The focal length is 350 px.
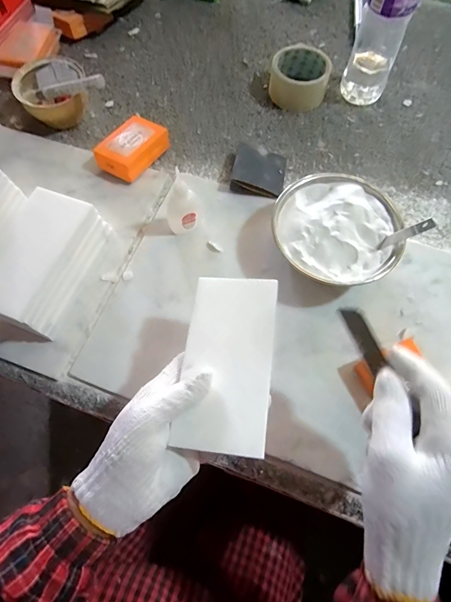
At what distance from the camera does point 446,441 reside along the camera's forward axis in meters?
0.228

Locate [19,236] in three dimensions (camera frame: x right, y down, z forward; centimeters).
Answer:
(-22.4, -7.0, 38.5)

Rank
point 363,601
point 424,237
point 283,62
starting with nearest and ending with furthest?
1. point 363,601
2. point 424,237
3. point 283,62

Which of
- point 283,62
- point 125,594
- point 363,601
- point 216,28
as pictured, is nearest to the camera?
point 363,601

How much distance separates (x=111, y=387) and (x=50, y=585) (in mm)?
178

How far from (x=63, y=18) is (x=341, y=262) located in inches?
24.50

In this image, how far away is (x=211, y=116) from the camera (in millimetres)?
554

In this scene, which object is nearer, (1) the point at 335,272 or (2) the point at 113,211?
(1) the point at 335,272

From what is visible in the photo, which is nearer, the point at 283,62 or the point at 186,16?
the point at 283,62

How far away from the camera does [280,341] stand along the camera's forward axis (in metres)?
0.404

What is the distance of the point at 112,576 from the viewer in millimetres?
379

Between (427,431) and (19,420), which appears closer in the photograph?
(427,431)

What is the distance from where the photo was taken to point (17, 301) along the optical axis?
357 mm

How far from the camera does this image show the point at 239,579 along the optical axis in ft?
1.360

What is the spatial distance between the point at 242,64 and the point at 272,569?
2.456 feet

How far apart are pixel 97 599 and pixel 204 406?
0.846ft

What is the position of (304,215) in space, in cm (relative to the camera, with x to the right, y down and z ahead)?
(9.1, -9.8, 40.9)

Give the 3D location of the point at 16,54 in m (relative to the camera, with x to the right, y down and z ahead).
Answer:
(-0.328, -0.386, 0.555)

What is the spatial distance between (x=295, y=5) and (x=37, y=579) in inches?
35.27

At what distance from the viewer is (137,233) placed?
1.520 feet

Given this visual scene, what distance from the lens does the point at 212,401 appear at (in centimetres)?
28.6

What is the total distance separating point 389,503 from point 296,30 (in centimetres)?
74.4

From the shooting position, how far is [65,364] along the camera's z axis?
0.398m
